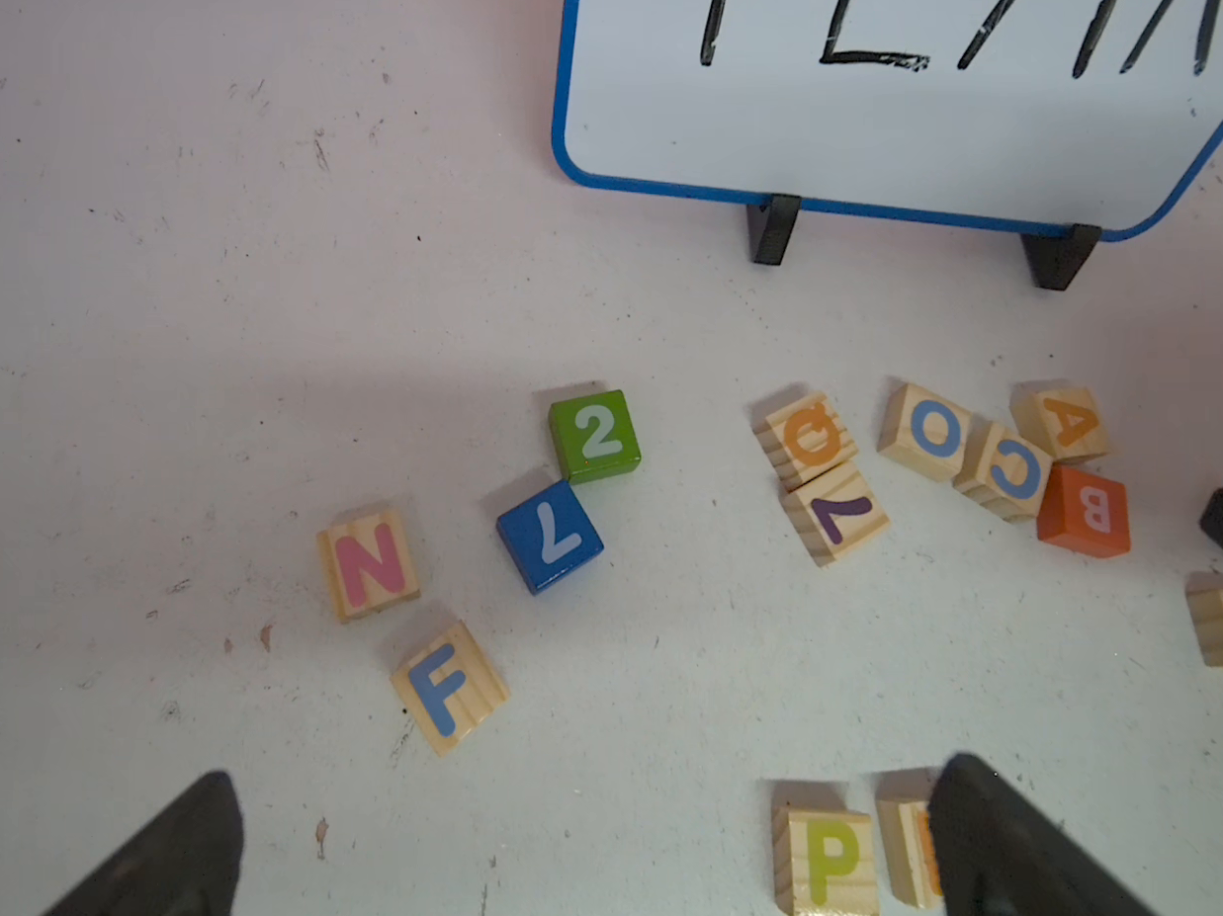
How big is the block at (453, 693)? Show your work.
Physical span ≈ 2.9 cm
Opposite edges: (422, 649), (476, 726)
Span in the image = √((476 − 422)² + (726 − 649)²) = 94 px
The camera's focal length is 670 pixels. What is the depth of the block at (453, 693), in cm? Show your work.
Distance = focal length × physical span / span in the image = 670 × 2.9 / 94 = 20.7 cm
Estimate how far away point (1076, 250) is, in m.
0.317
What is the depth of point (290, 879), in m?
0.208
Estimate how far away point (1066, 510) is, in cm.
27.7
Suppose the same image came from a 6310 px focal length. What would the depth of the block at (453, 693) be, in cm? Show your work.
Distance = focal length × physical span / span in the image = 6310 × 2.9 / 94 = 194.7 cm
